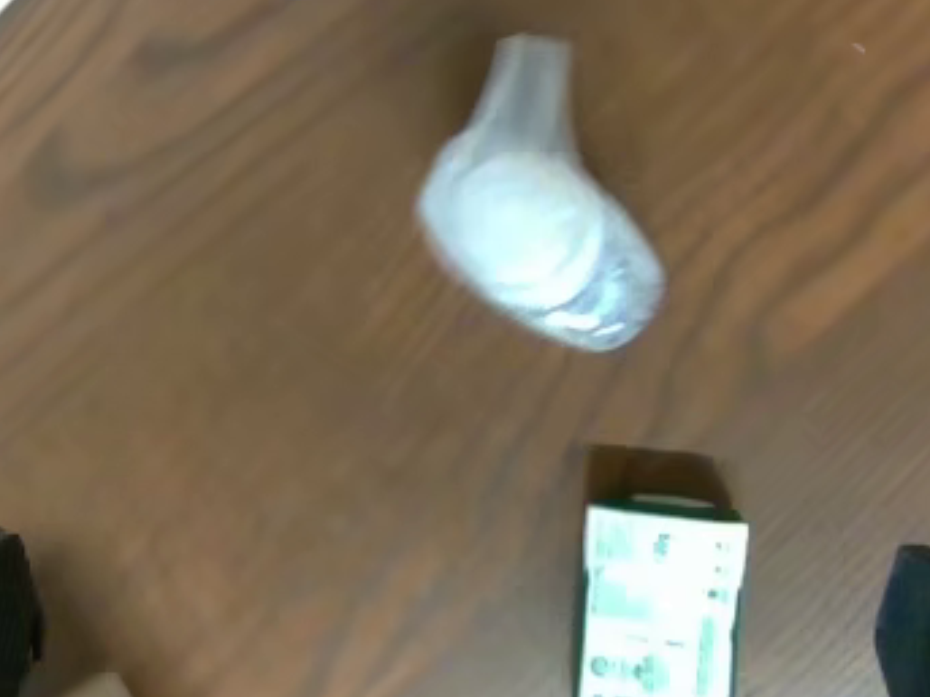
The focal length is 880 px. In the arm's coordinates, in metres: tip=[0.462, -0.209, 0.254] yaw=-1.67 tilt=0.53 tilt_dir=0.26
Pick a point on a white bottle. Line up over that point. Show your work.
White bottle: pixel (535, 237)
Where the gripper would land: (580, 419)
Error right in the image: about -0.003 m
Error up in the image: about 0.056 m
Image right, in the arm's axes = (cos(yaw), sin(yaw)) = (cos(-1.67), sin(-1.67)) = (-0.099, -0.995)
Image up, in the arm's axes = (-sin(yaw), cos(yaw)) = (0.995, -0.099)
Move = error right * image right + error up * image up = -0.003 * (-0.099, -0.995) + 0.056 * (0.995, -0.099) = (0.056, -0.003) m
Target = tip + move = (0.462, -0.209) + (0.056, -0.003) = (0.518, -0.212) m
Length of the move = sqrt(0.056^2 + (-0.003)^2) = 0.056 m
Lined up before moving (within 0.02 m)? 0.056 >= 0.02, so no
